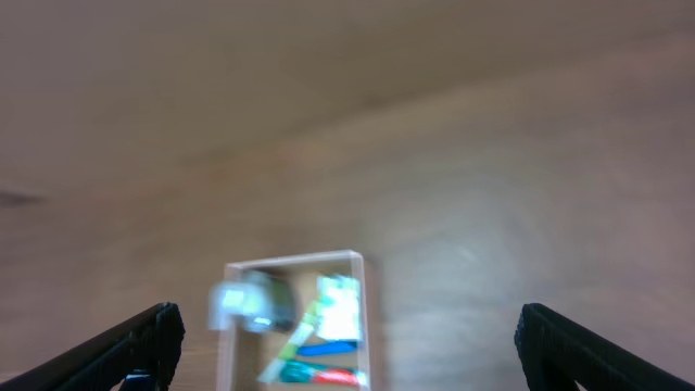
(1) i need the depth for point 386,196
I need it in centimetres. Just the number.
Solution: 60.4
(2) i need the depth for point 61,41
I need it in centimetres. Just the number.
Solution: 45.6
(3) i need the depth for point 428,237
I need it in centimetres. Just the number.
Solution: 55.4
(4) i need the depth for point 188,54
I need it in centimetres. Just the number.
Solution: 49.9
